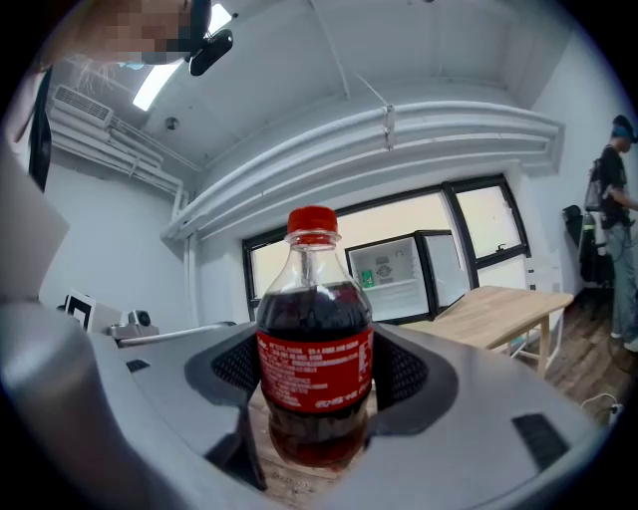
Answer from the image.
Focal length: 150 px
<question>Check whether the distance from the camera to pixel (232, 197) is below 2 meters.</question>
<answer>Yes</answer>
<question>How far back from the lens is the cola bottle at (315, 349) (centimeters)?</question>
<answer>5.4 centimeters</answer>
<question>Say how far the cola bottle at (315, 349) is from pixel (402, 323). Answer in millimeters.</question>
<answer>883 millimeters</answer>
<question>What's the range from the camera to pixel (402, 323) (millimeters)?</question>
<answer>724 millimeters</answer>
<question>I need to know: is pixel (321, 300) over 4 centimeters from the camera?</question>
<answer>Yes</answer>
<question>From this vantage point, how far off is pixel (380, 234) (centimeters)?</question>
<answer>150.0 centimeters</answer>
